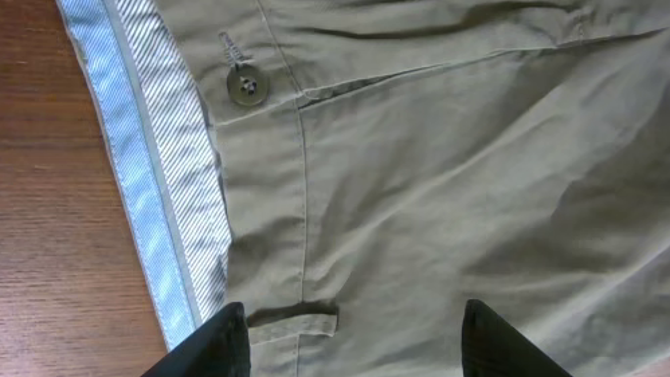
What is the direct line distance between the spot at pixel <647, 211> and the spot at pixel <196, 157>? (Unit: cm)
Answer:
24.4
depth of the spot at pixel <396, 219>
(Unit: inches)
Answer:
8.7
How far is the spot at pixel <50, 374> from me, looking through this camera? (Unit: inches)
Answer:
8.5
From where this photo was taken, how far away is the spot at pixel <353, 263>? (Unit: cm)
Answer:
22.3
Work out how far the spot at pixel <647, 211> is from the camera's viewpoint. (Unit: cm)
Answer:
23.8
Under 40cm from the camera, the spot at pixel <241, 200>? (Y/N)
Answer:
Y.
